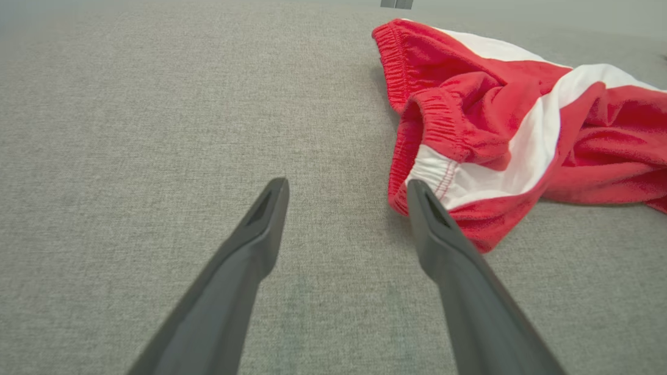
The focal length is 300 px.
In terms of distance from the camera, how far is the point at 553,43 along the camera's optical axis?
34.7 centimetres

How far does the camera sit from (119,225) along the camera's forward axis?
0.16 meters

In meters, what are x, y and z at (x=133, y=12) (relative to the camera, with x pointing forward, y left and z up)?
(0.318, 0.225, 0.197)

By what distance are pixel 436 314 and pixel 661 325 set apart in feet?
0.44

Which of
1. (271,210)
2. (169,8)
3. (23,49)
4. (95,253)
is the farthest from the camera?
(169,8)

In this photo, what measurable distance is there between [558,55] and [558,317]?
1.012 ft

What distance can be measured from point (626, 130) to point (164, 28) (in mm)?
404

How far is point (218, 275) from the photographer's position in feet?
0.23

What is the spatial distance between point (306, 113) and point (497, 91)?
0.13 m

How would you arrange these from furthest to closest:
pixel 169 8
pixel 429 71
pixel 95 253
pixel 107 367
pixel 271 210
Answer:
pixel 169 8 > pixel 429 71 > pixel 95 253 > pixel 107 367 > pixel 271 210

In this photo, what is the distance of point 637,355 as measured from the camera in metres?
0.15

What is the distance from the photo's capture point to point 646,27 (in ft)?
2.36

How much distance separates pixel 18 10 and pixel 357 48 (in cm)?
84.5

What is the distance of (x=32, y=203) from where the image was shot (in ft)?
0.54

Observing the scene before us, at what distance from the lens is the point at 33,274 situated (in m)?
0.14

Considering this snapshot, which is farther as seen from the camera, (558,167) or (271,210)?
(558,167)

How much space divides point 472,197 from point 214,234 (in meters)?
0.13

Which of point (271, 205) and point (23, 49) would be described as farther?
point (23, 49)

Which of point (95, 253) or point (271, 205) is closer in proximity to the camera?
point (271, 205)

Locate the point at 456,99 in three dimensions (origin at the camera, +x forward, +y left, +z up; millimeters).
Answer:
(151, -64, 46)

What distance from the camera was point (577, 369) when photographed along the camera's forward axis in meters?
0.15

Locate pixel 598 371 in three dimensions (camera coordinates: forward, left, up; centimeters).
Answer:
(14.6, -13.5, -9.4)

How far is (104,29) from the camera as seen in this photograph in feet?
0.95
